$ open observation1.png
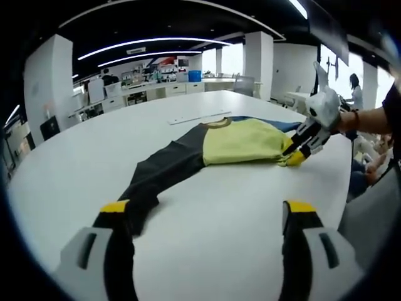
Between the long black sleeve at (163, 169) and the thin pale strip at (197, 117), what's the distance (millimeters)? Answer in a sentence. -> Measured point to point, the long black sleeve at (163, 169) and the thin pale strip at (197, 117) are 335 millimeters apart.
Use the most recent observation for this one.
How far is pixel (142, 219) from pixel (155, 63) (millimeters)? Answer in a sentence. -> The direct distance between pixel (142, 219) and pixel (155, 63) works out to 7079 millimeters.
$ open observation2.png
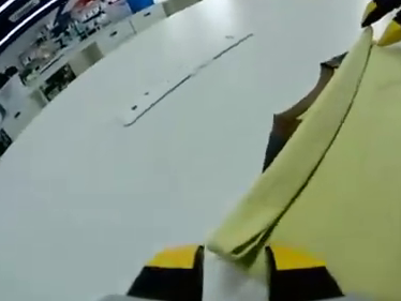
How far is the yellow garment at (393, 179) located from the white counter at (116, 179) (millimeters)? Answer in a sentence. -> Measured in 3D, the distance from the yellow garment at (393, 179) to the white counter at (116, 179) is 268 millimeters.
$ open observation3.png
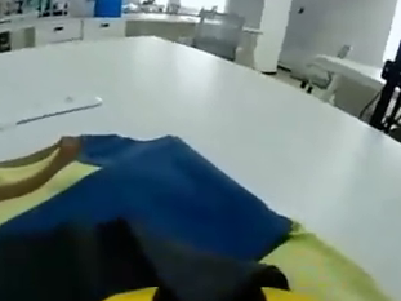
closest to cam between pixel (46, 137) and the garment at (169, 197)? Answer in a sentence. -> In this photo, of pixel (46, 137) and the garment at (169, 197), the one closer to the camera is the garment at (169, 197).
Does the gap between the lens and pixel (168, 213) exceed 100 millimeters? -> yes
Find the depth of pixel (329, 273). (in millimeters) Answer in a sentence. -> The camera sees pixel (329, 273) at a depth of 157 millimeters.
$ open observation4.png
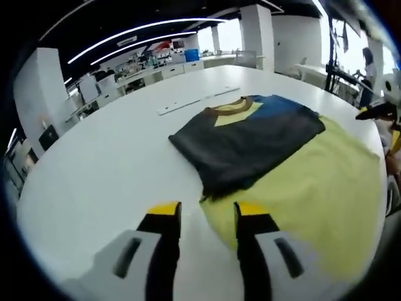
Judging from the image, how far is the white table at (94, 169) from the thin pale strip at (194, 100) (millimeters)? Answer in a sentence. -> The distance of the white table at (94, 169) from the thin pale strip at (194, 100) is about 336 millimeters.
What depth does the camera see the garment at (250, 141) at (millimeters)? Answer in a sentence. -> The garment at (250, 141) lies at roughly 207 millimeters from the camera.
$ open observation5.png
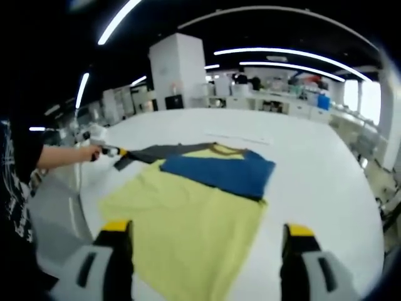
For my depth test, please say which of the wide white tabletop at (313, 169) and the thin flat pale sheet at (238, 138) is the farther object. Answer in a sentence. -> Out of the wide white tabletop at (313, 169) and the thin flat pale sheet at (238, 138), the one further from the camera is the thin flat pale sheet.
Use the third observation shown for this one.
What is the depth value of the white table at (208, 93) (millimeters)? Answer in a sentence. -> The range from the camera to the white table at (208, 93) is 442 millimeters.
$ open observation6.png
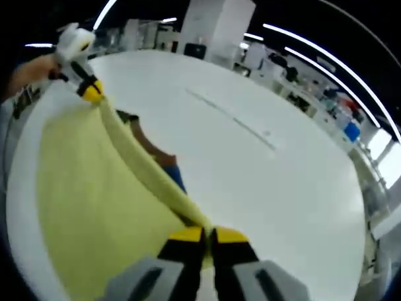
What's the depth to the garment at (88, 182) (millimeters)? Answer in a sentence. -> In camera coordinates, the garment at (88, 182) has a depth of 119 millimeters.
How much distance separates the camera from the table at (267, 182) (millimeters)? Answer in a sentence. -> The estimated depth of the table at (267, 182) from the camera is 188 millimeters.
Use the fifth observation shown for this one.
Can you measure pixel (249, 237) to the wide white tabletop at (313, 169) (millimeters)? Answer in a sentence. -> The direct distance between pixel (249, 237) and the wide white tabletop at (313, 169) works out to 294 millimeters.
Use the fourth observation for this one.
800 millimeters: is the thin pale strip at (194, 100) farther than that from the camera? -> no
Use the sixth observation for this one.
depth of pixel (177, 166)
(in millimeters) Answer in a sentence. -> Along the camera's viewing axis, pixel (177, 166) is 171 millimeters out.
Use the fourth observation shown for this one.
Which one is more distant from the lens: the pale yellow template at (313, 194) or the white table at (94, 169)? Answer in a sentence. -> Between the pale yellow template at (313, 194) and the white table at (94, 169), the more distant from the lens is the white table.
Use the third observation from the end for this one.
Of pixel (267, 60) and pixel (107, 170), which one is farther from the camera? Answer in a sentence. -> Looking at pixel (107, 170) and pixel (267, 60), the one further back is pixel (267, 60).
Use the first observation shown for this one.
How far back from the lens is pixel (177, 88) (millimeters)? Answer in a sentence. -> Pixel (177, 88) has a depth from the camera of 2241 millimeters.
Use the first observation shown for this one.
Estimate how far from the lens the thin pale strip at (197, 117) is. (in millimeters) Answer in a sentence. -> Looking through the camera, the thin pale strip at (197, 117) is about 548 millimeters away.
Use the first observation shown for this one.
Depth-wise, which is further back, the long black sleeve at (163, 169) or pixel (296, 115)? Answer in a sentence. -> Of the long black sleeve at (163, 169) and pixel (296, 115), the more remote from the camera is pixel (296, 115).
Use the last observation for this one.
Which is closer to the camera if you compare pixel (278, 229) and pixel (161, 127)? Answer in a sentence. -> Of the two, pixel (278, 229) and pixel (161, 127), the one nearest the camera is pixel (278, 229).
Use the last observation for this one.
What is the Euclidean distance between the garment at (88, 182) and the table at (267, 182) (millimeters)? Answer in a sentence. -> Taking depth into account, the garment at (88, 182) and the table at (267, 182) are 241 millimeters apart.
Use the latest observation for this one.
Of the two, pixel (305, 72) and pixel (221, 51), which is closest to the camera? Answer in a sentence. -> Weighing pixel (305, 72) against pixel (221, 51) for camera distance, the nearer is pixel (221, 51).
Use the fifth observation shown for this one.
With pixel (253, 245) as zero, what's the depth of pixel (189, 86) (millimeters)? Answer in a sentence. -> The extra depth of pixel (189, 86) over pixel (253, 245) is 2442 millimeters.
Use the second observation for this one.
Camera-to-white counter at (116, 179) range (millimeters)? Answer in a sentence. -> From the lens, the white counter at (116, 179) is about 243 millimeters away.
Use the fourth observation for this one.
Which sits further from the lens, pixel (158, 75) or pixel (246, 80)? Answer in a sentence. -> Of pixel (246, 80) and pixel (158, 75), the one farther from the camera is pixel (158, 75).
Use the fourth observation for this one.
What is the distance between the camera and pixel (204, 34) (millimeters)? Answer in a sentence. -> As far as I can tell, pixel (204, 34) is 4840 millimeters from the camera.
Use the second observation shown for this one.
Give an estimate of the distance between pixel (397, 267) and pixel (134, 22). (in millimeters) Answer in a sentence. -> A straight line from pixel (397, 267) to pixel (134, 22) would be 2436 millimeters long.
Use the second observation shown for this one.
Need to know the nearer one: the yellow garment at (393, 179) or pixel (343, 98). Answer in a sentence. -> Of the yellow garment at (393, 179) and pixel (343, 98), nearest the camera position is the yellow garment at (393, 179).
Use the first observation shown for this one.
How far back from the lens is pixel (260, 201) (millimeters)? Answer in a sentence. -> Measured from the camera, pixel (260, 201) is 201 millimeters away.
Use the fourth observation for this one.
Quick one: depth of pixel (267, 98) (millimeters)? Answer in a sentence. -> As far as I can tell, pixel (267, 98) is 338 millimeters from the camera.
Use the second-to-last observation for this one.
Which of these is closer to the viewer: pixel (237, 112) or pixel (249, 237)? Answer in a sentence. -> Looking at pixel (237, 112) and pixel (249, 237), what sits nearer the lens is pixel (249, 237).
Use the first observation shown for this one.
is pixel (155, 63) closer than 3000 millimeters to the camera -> no
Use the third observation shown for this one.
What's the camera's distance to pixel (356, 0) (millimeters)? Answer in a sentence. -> From the lens, pixel (356, 0) is about 3619 millimeters away.
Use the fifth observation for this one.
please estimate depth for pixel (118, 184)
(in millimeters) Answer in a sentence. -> As far as I can tell, pixel (118, 184) is 342 millimeters from the camera.
